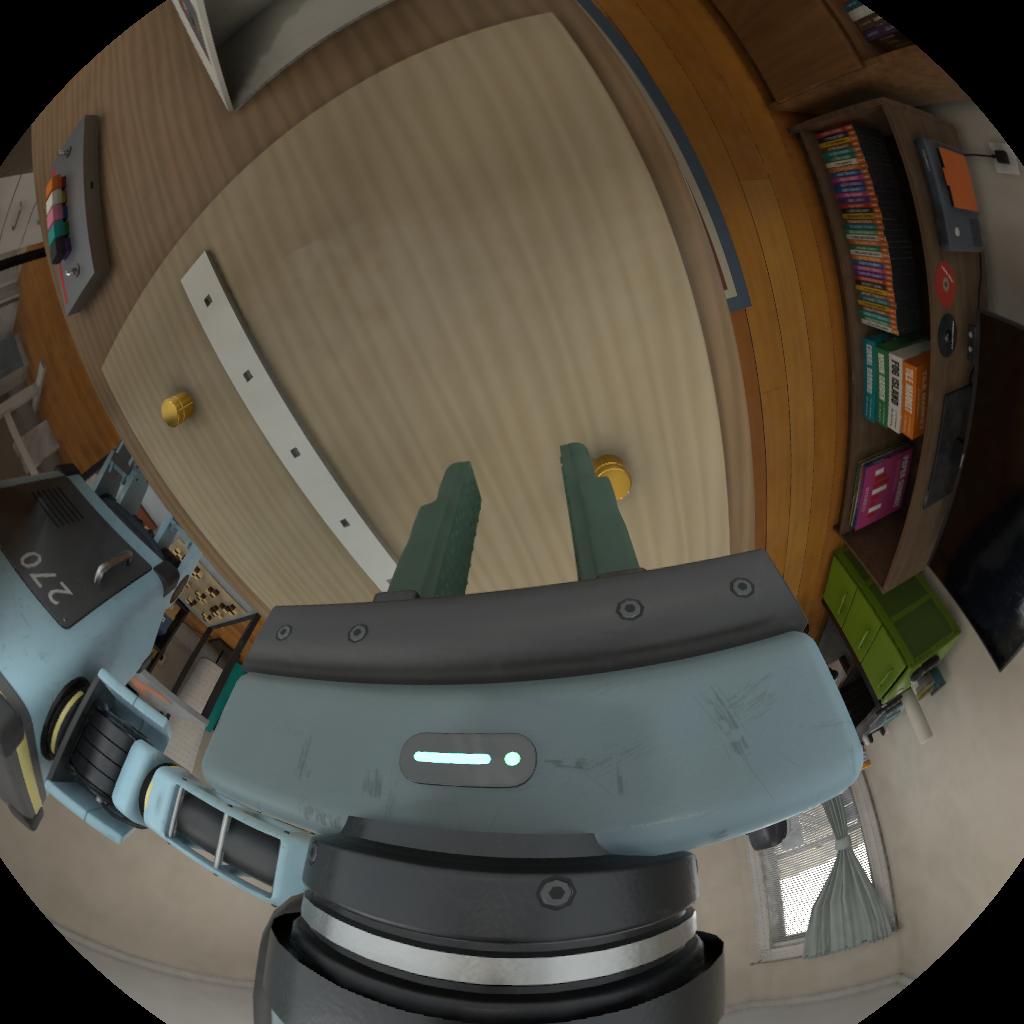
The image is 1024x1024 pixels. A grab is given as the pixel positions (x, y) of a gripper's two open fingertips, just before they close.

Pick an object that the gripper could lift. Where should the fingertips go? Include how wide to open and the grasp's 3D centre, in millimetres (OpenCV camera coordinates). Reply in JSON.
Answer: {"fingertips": [[172, 380], [192, 431]], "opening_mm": 43, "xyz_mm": [-239, -77, 187]}

